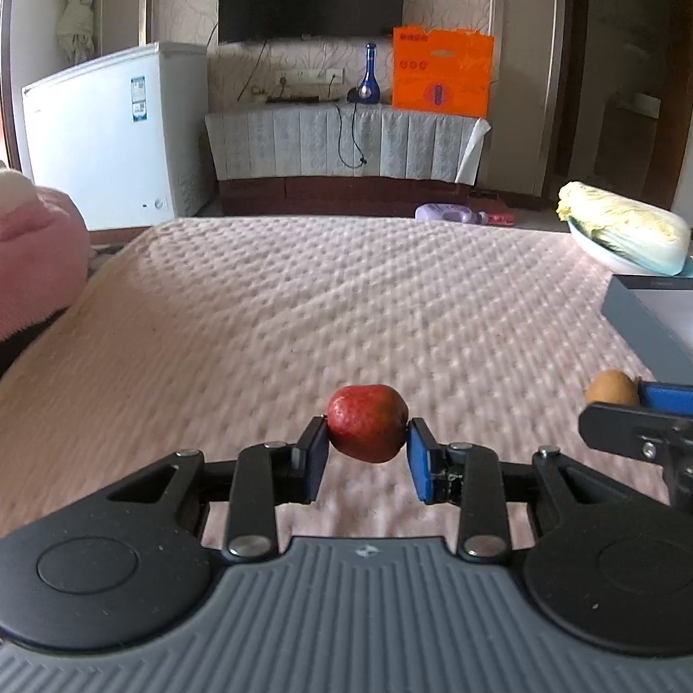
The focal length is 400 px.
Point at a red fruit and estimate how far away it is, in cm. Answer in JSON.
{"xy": [368, 417], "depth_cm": 14.4}
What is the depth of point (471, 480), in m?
0.087
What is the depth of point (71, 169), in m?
1.333
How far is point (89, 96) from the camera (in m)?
1.141
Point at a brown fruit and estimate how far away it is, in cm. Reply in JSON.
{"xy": [610, 386], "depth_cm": 13.8}
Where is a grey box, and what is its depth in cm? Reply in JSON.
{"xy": [682, 325], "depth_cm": 33.0}
